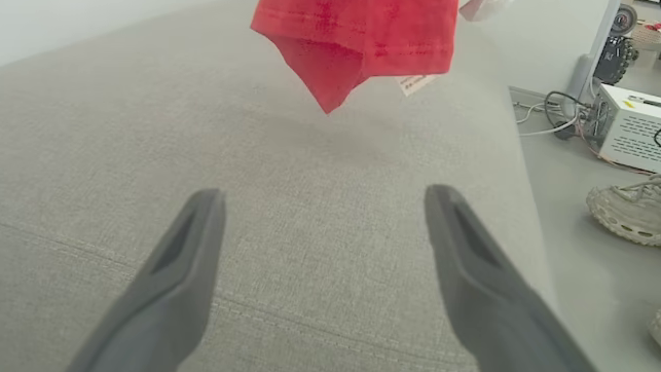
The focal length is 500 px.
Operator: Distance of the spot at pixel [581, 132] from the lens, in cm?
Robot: 145.4 centimetres.
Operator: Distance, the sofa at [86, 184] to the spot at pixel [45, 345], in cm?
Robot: 10.1 centimetres.
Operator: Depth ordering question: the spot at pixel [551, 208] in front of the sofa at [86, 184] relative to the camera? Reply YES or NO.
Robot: NO.
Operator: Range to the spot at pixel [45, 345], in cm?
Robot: 29.9 centimetres.
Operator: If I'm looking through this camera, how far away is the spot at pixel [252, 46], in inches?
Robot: 22.5 inches.
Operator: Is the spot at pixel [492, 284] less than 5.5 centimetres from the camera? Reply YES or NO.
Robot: NO.
